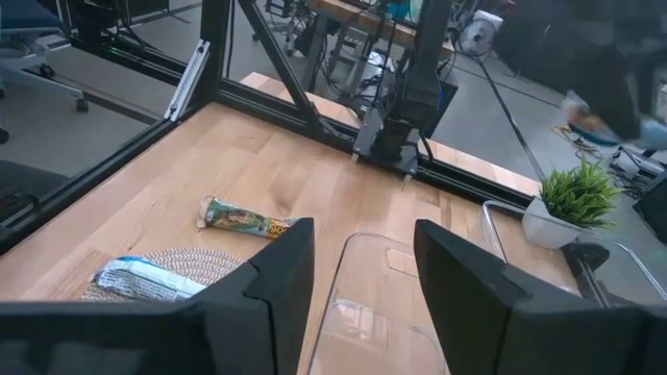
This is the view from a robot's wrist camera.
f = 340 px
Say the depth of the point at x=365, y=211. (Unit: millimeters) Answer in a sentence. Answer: The camera is separated from the point at x=365, y=211 by 534 millimeters.
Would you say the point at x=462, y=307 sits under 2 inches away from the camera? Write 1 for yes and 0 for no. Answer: 0
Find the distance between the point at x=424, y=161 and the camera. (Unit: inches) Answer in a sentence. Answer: From where the picture was taken, the point at x=424, y=161 is about 26.2 inches away.
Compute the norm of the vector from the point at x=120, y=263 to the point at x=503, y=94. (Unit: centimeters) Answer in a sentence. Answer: The Euclidean distance from the point at x=120, y=263 to the point at x=503, y=94 measures 493.4 centimeters.
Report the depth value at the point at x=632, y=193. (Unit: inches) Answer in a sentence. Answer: The distance between the lens and the point at x=632, y=193 is 126.1 inches.
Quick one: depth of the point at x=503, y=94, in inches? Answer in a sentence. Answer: Seen from the camera, the point at x=503, y=94 lies at a depth of 173.3 inches.
